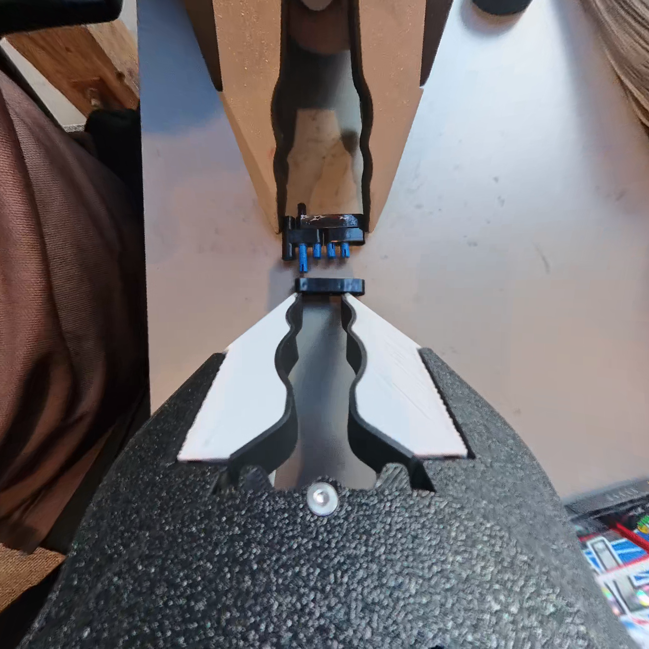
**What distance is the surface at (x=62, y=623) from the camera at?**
41 mm

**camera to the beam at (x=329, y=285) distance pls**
149 mm

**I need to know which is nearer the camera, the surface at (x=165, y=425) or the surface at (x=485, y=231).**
the surface at (x=165, y=425)

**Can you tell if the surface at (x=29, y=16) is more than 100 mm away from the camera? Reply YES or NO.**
YES

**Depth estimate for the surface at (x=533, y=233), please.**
159 mm

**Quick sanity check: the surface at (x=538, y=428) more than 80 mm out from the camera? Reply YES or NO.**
YES

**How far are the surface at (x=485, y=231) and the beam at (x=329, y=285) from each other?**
98 mm

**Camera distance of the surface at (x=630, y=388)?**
149 mm

